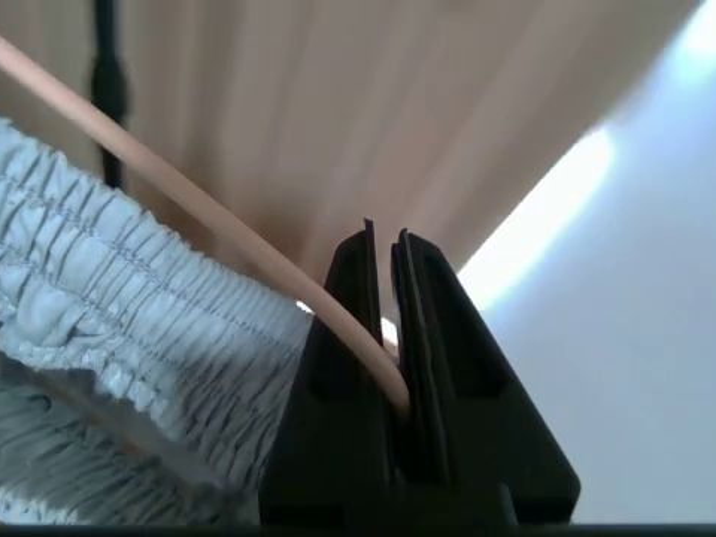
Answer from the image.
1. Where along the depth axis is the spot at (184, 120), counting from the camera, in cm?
About 70.5 cm.
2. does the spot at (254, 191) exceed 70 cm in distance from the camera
Yes.
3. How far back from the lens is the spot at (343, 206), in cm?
About 96.6 cm.
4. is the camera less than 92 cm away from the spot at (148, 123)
Yes.
